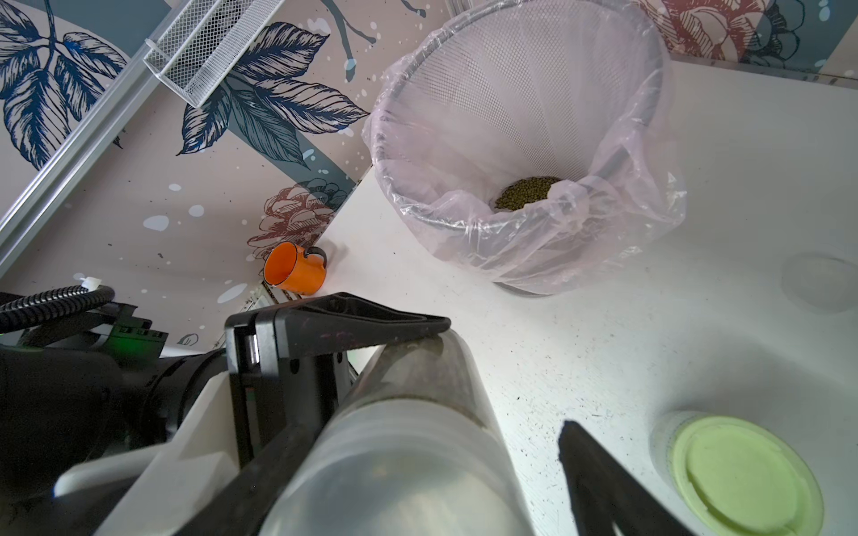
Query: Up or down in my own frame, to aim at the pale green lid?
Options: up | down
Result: down
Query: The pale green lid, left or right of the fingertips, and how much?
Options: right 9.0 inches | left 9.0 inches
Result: right 9.0 inches
